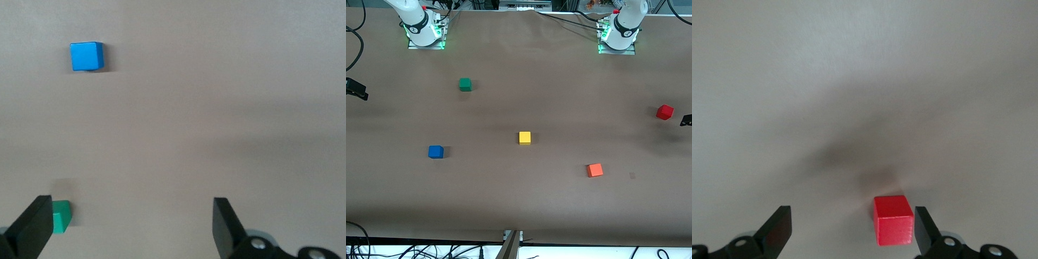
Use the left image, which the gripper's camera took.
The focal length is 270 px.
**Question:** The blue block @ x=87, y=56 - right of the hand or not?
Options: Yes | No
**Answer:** No

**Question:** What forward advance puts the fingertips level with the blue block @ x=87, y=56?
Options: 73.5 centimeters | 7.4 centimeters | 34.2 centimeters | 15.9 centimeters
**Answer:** 34.2 centimeters

